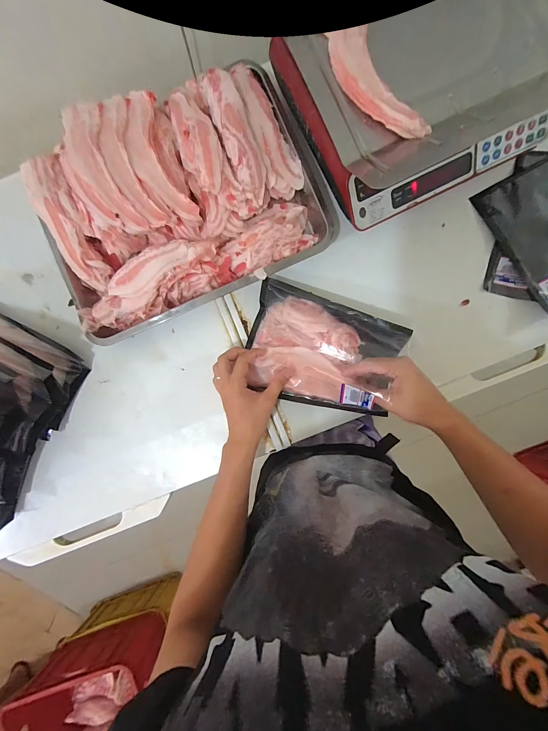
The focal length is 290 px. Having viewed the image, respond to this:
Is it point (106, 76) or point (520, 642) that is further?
point (106, 76)

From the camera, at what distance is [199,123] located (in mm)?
431

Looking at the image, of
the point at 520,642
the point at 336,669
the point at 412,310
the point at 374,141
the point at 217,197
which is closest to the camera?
the point at 520,642

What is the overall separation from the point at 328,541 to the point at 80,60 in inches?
33.04

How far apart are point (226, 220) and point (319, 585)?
0.504 metres

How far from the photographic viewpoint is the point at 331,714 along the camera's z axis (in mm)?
178

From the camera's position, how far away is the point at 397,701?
0.172 metres

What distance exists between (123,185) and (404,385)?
49.0 cm

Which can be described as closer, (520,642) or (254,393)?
(520,642)

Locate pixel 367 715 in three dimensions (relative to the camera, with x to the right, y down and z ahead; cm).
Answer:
(5.5, 20.7, 17.2)

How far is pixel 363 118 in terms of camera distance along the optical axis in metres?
0.400

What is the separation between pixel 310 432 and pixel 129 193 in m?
0.467

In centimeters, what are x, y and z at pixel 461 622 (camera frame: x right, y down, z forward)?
(12.1, 16.6, 18.9)

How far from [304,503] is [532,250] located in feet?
1.769

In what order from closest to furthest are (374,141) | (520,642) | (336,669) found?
(520,642) < (336,669) < (374,141)

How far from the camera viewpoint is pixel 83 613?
1.462 metres

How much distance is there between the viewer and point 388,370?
0.413 metres

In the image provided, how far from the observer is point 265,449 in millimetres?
508

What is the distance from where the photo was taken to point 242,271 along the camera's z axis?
0.495m

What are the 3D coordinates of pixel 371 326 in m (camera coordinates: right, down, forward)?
(0.152, -0.060, 0.455)

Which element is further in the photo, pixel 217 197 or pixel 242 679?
pixel 217 197

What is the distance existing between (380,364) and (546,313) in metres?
0.297

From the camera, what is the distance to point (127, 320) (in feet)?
1.582
